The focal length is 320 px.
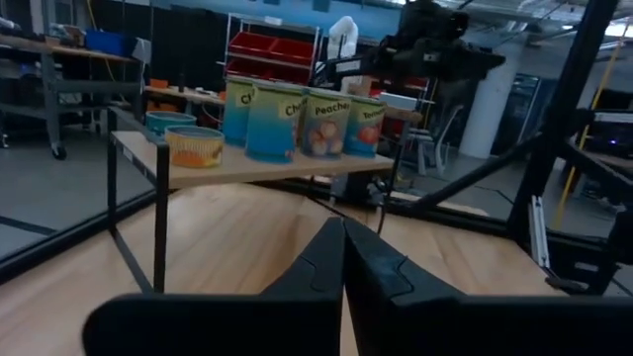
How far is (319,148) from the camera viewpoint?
48.5 centimetres

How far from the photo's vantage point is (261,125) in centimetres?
40.4

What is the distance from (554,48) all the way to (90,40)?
5.748 m

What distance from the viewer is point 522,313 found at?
3.5cm

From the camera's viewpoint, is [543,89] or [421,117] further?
[543,89]

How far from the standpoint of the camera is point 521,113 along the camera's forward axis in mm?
4516

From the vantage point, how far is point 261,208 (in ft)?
2.094

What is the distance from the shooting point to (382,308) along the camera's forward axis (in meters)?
0.064

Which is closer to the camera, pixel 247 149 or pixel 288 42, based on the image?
pixel 247 149

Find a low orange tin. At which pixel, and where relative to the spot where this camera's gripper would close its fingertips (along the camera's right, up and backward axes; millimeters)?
(195, 147), offset (-141, 55, -228)

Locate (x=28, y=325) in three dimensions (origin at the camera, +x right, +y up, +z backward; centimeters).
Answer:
(-26.7, -13.2, -29.1)

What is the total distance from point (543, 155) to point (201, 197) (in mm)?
702

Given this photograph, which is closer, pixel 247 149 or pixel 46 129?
pixel 247 149

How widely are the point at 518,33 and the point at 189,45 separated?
431.3 centimetres

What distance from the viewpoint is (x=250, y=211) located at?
618mm

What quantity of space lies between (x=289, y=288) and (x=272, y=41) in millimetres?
4010

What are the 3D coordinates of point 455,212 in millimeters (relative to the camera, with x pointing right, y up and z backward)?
(330, -74, -771)

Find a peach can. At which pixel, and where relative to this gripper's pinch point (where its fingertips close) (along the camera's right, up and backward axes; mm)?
(325,123), offset (0, 106, -365)

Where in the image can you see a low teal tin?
(170,122)

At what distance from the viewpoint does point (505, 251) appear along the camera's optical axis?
0.645m
